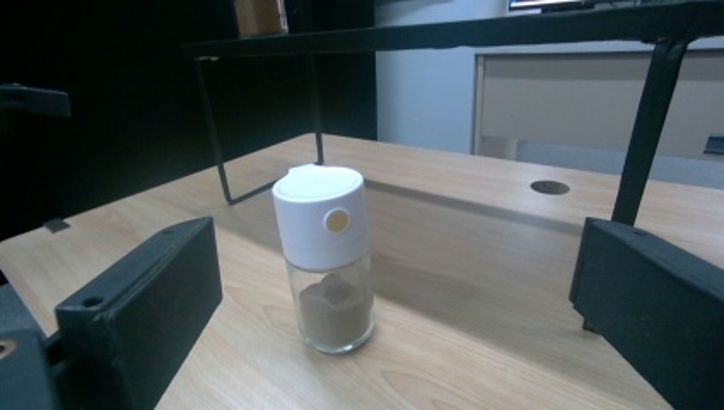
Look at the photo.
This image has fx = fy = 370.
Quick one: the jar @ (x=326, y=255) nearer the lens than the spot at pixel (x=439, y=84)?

yes

